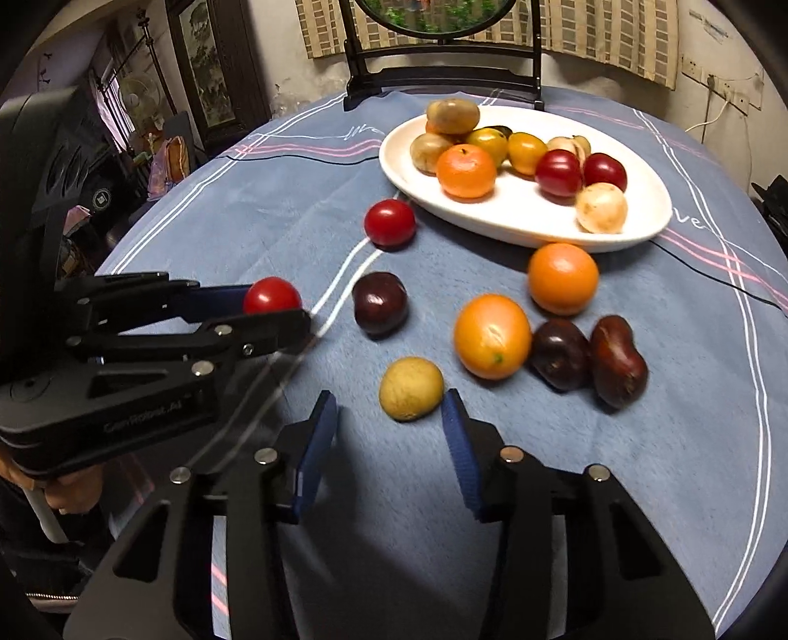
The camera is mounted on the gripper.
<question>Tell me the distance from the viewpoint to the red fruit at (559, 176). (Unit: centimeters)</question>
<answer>The red fruit at (559, 176) sits 17.5 cm from the camera.</answer>
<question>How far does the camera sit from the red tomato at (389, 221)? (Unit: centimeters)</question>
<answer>The red tomato at (389, 221) lies at roughly 17.9 cm from the camera.</answer>
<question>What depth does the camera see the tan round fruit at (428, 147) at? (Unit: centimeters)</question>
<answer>From where the picture was taken, the tan round fruit at (428, 147) is about 21.6 cm away.</answer>
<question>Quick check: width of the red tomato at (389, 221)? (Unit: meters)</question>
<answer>The physical width of the red tomato at (389, 221) comes out to 0.033 m.</answer>
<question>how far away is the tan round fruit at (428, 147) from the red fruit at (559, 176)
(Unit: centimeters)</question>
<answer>The estimated distance from the tan round fruit at (428, 147) to the red fruit at (559, 176) is 10.6 cm.</answer>
